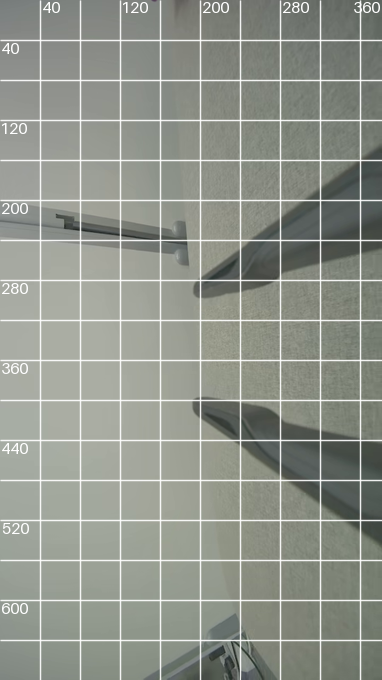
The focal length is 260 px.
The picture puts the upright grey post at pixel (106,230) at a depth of 590 millimeters.
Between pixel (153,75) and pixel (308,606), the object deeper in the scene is pixel (153,75).
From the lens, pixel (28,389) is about 489 millimeters away.
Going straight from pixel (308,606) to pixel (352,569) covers 76 millimeters.
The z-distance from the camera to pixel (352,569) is 166 millimeters.
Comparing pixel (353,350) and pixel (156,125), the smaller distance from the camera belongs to pixel (353,350).
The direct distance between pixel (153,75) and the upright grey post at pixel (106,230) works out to 454 millimeters.
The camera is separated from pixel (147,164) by 636 millimeters.
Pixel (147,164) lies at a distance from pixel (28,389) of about 582 millimeters.
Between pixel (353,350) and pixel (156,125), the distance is 763 millimeters.
